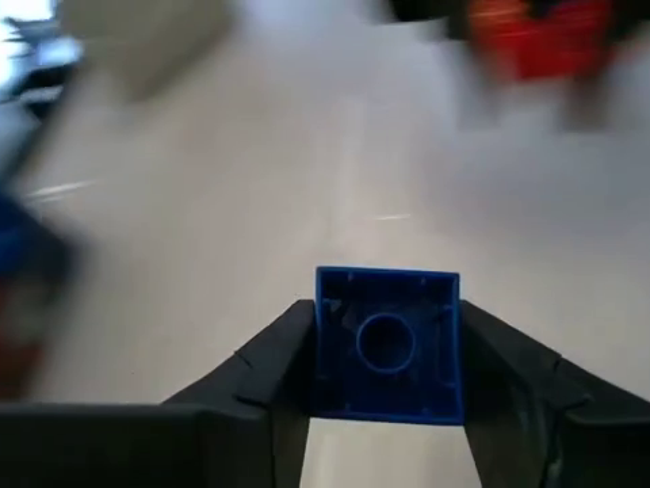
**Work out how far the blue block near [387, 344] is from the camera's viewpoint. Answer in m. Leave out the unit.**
0.097

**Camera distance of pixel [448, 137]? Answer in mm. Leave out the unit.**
335

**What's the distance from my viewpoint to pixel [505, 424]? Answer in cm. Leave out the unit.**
7.1

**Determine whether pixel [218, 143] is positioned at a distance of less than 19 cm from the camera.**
no

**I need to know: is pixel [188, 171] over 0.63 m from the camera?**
no

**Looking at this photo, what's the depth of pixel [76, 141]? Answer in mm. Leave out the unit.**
483

